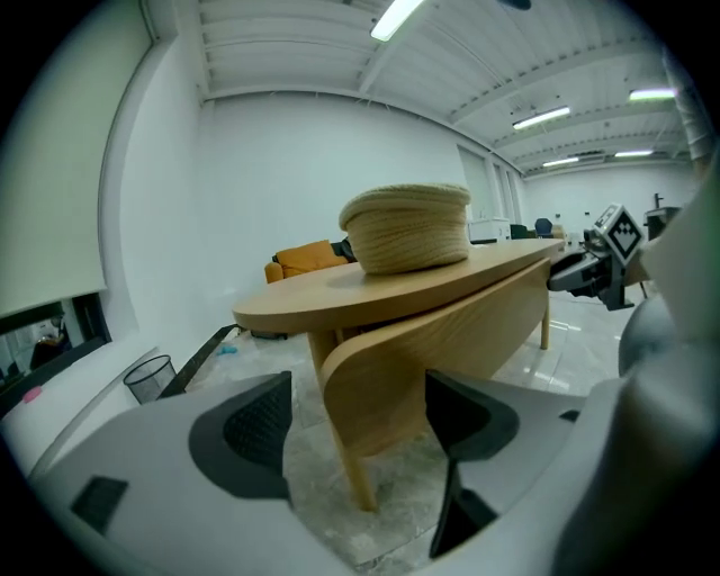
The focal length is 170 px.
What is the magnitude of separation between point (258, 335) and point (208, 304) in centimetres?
65.0

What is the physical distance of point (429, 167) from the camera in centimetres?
218.3

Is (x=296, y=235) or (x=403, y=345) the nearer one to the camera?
(x=403, y=345)

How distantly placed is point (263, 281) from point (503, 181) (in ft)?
20.340

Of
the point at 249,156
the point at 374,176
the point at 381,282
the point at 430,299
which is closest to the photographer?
the point at 430,299

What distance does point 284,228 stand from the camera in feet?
5.034

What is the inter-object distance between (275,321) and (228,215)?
1.832 m

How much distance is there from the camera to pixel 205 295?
1229 mm

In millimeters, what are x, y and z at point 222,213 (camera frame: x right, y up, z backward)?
(-1313, 725, -1269)

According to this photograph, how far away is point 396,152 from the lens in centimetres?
193.7

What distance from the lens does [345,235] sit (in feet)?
5.883

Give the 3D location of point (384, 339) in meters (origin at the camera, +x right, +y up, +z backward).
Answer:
(0.011, -0.024, -0.079)

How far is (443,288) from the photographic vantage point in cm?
11.2

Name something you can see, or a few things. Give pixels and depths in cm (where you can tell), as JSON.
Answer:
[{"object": "white ribbed ceiling", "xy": [293, 51]}, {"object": "walls", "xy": [259, 191], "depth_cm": 138.8}, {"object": "orange sofa", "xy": [302, 261], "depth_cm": 141.3}]

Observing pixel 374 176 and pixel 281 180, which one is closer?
pixel 281 180

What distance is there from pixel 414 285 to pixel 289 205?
70.85 inches

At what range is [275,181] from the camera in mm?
1435

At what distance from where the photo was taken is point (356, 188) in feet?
5.828
